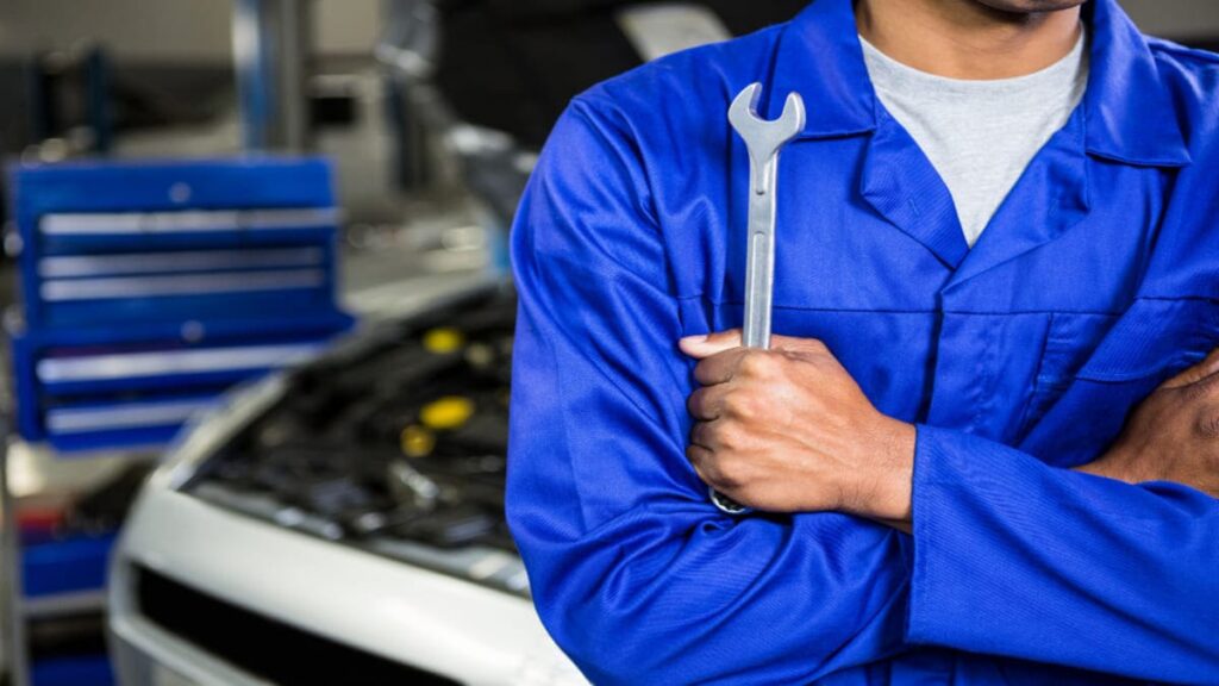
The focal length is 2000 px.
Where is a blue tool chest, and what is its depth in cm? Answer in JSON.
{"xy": [163, 288], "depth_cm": 395.1}
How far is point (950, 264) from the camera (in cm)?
196.5
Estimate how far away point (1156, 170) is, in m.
2.001
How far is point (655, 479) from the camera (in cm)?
192.2
